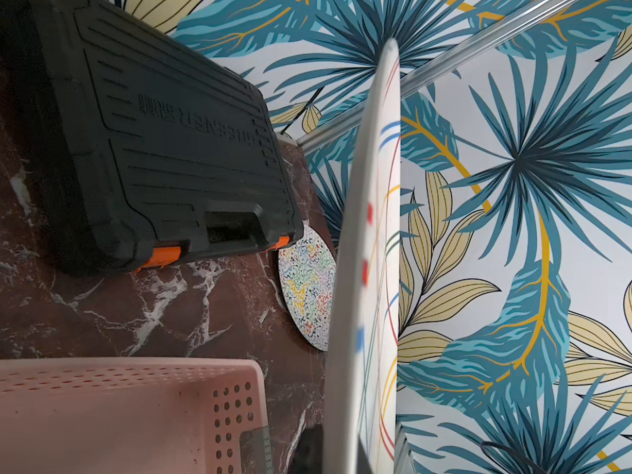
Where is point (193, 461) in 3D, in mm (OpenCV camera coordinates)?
(-131, 227, 372)

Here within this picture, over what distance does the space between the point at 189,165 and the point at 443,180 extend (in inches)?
23.75

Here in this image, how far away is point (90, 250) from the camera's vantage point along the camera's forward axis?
29.8 centimetres

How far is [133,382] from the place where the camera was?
321 millimetres

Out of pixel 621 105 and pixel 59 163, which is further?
pixel 621 105

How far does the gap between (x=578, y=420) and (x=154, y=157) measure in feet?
3.003

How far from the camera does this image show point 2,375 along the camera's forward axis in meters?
0.216

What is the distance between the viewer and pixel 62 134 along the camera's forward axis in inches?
11.96

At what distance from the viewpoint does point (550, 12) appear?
69.5 cm

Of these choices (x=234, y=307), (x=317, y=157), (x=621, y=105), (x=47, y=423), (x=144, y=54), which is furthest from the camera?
(x=317, y=157)

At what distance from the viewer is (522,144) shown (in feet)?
2.410

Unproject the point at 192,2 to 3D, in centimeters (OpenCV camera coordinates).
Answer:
(-15.5, -27.5, 44.8)

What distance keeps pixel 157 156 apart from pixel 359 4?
40.0 cm

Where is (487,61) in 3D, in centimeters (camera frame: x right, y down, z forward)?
(37.7, -36.0, 75.7)

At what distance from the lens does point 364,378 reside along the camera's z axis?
0.074 m

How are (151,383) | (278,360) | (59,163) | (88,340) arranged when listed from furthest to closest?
(278,360), (151,383), (88,340), (59,163)

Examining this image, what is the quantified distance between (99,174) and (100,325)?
5.41 inches

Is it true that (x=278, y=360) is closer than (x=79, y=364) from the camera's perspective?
No

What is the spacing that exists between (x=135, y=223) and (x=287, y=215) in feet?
0.910

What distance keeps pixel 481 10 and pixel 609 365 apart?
71.6 cm

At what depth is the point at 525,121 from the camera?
2.394 ft

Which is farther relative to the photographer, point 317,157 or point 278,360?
point 317,157

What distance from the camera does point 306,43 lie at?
1.962 feet
